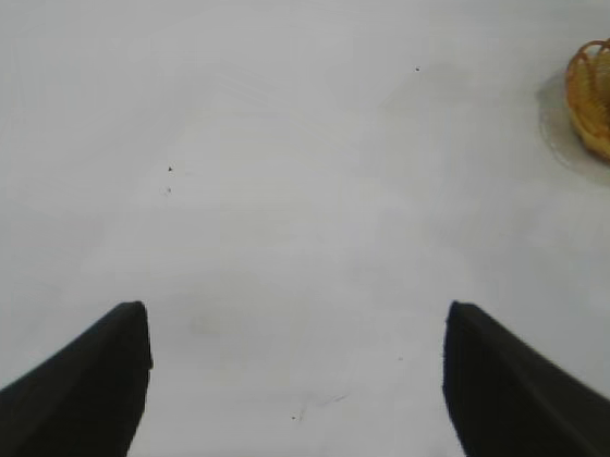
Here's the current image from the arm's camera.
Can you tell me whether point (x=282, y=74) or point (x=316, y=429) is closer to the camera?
Point (x=316, y=429).
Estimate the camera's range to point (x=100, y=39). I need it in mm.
Around 489 mm.
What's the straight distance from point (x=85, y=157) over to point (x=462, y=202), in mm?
Around 282 mm.
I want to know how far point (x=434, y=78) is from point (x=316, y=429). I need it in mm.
Around 298 mm.
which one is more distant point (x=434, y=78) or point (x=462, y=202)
Point (x=434, y=78).
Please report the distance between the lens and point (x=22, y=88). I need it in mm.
Around 458 mm.
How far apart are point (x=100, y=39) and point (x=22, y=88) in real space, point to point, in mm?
Around 80 mm.
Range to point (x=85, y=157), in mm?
Around 424 mm.
